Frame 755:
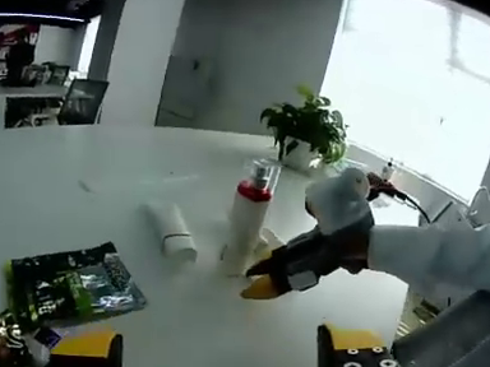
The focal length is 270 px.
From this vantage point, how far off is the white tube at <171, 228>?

The white tube at <171, 228> sits about 39.3cm away.

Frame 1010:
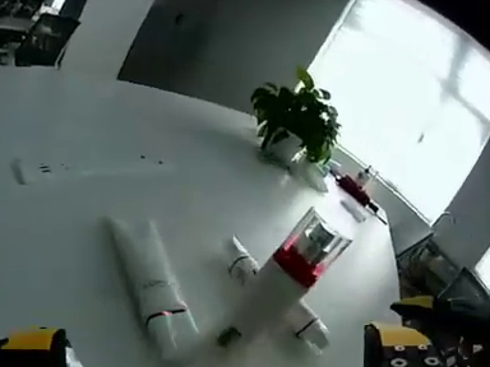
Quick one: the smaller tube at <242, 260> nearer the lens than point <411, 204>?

Yes

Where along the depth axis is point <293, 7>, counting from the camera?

243.6cm from the camera.

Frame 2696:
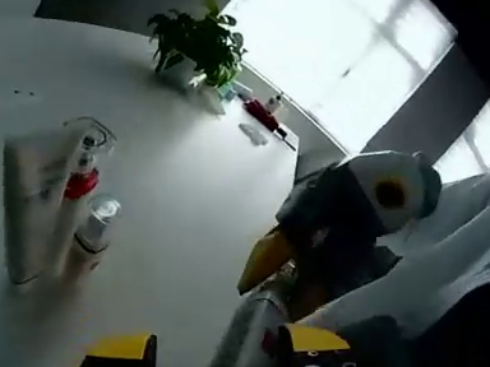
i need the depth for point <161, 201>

About 42.5cm.

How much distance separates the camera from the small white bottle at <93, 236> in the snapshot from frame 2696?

Maybe 18.8cm.

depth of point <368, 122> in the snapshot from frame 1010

226.8cm from the camera.

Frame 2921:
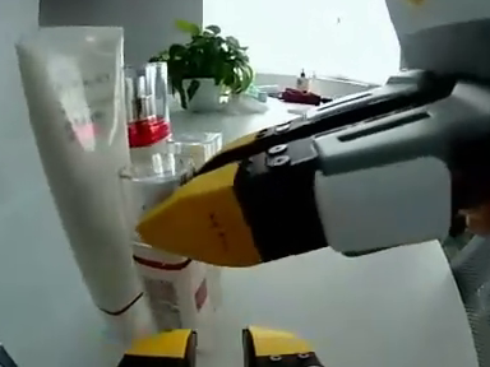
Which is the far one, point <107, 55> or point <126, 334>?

Looks like point <126, 334>.

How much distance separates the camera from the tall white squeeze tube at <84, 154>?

I'd say 9.9cm.

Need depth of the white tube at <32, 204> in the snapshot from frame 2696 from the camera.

12.4cm or so.

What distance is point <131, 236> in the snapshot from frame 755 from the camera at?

Depth: 37.9cm.

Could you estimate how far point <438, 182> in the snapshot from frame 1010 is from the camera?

Its depth is about 197.7cm.

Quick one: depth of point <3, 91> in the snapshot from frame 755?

Its depth is about 164.9cm.

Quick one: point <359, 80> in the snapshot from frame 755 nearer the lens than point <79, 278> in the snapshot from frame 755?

No

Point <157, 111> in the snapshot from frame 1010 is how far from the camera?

Around 78.7cm.

